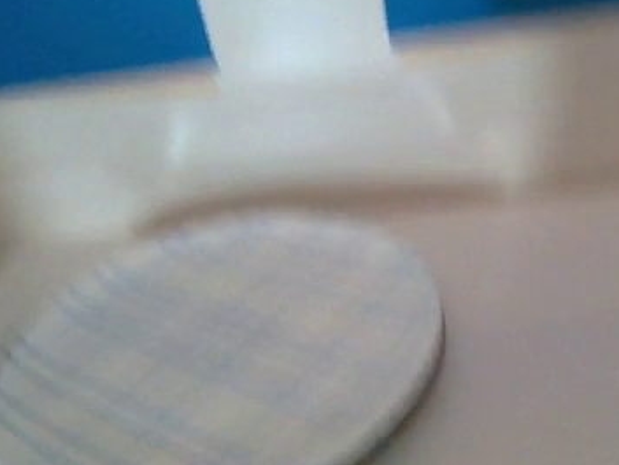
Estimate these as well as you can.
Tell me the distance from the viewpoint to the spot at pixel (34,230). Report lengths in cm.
It's about 60.9cm away.

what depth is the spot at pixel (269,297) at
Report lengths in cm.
43.3cm.

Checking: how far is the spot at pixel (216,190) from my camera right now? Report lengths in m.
Estimated at 0.569m.

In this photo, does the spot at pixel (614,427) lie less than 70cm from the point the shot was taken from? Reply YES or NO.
YES

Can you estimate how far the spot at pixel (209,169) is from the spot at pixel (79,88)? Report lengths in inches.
4.2in

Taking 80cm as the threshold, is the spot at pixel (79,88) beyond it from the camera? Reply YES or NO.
NO

